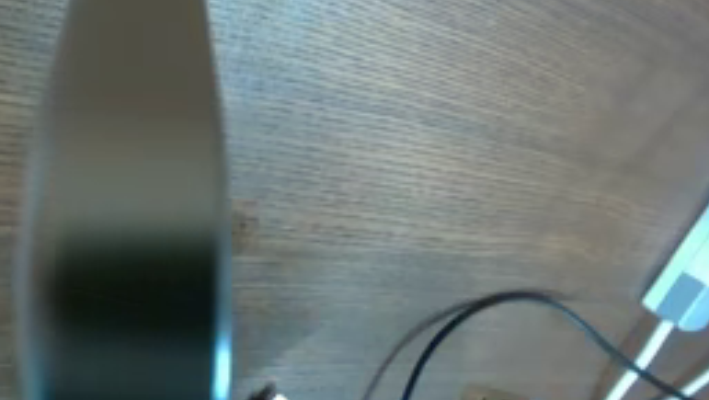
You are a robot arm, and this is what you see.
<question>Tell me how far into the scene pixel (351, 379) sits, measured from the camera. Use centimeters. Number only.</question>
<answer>39.7</answer>
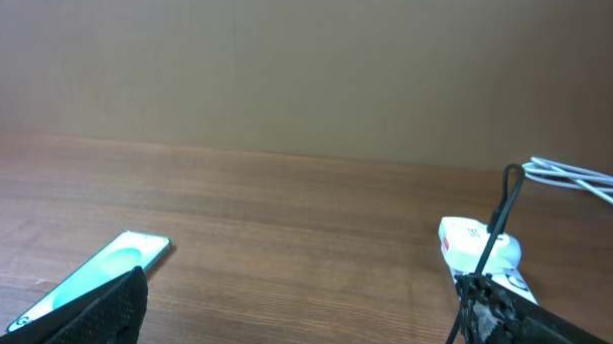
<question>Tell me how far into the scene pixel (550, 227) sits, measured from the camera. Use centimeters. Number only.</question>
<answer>45.6</answer>
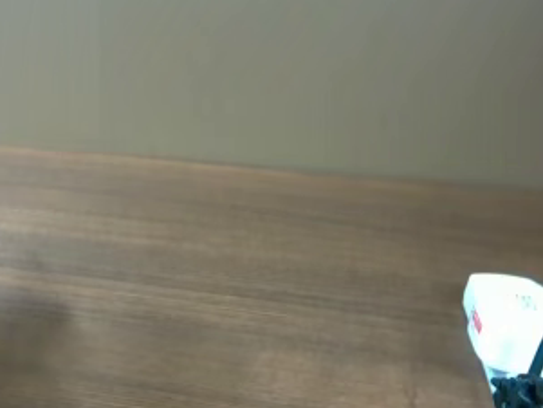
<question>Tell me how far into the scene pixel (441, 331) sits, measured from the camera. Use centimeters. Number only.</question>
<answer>41.6</answer>
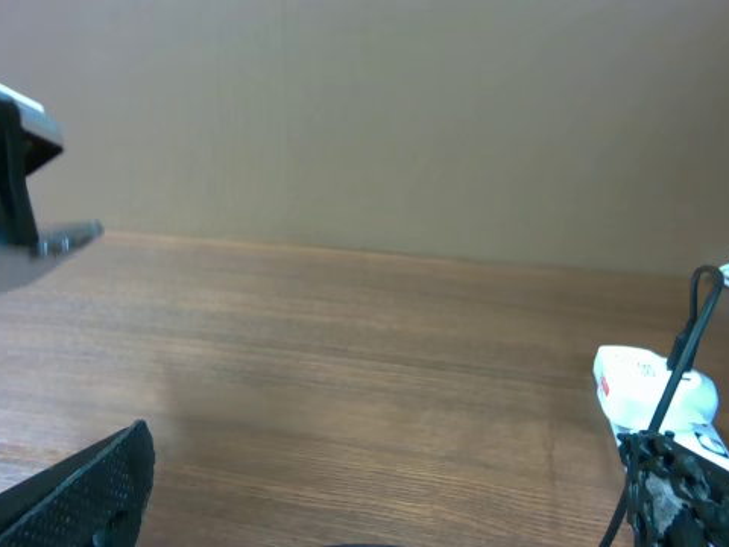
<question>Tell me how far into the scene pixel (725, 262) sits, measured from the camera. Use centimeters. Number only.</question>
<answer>58.3</answer>
